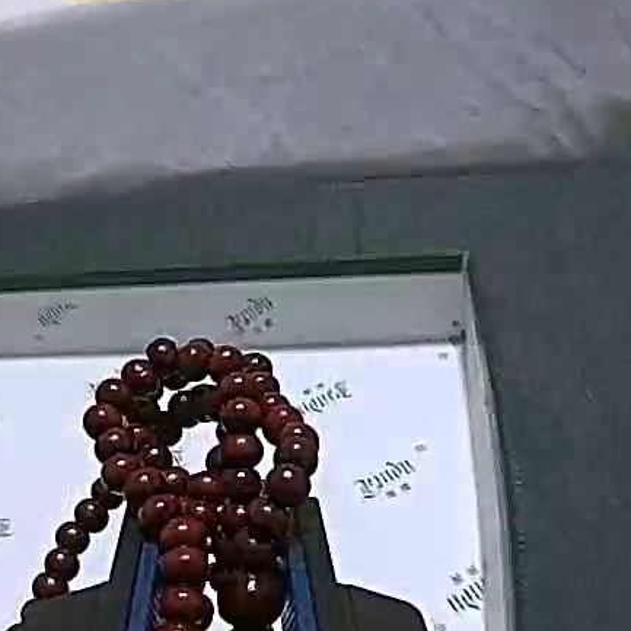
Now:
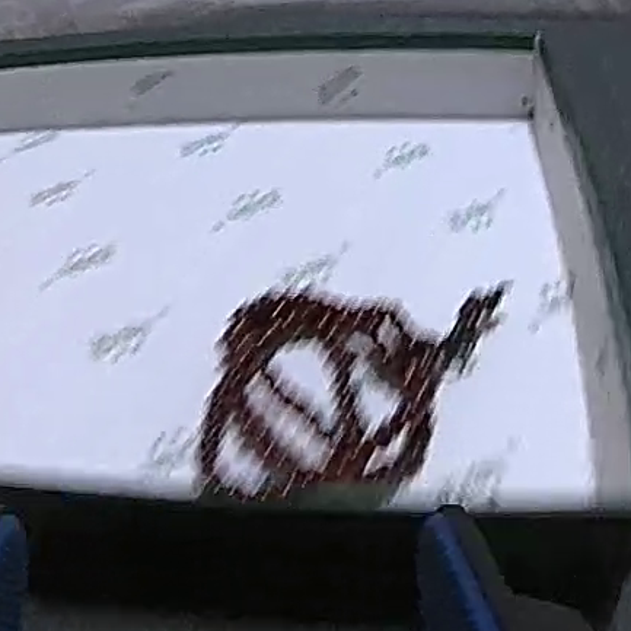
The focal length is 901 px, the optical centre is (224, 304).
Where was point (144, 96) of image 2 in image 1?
[51, 328]
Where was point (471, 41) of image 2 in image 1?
[392, 264]
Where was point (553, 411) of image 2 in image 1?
out of view
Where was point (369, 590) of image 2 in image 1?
out of view
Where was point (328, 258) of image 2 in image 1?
hidden
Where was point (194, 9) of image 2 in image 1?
[126, 178]
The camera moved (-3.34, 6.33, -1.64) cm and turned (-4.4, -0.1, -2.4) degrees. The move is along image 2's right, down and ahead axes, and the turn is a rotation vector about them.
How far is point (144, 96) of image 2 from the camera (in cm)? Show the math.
In image 1: (51, 328)
Lens distortion: small
Without the rotation = (51, 328) rotated by (4.4, 0.1, 2.4) degrees = (53, 252)
Shift in y = 252 - 96 = 156 px
Pixels from centre = 252 - 304 = -52 px
Depth = (focal length * move down - pixels from centre * move ahead) / shift = (901 * 6.33 - (-52) * (-1.64)) / 156 = (5703.33 - 85.28) / 156 = 5618.05 / 156 = 36.0 cm
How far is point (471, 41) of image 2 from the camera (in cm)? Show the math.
In image 1: (392, 264)
Lens distortion: too large to triangulate
Depth by eye: about 31.5 cm
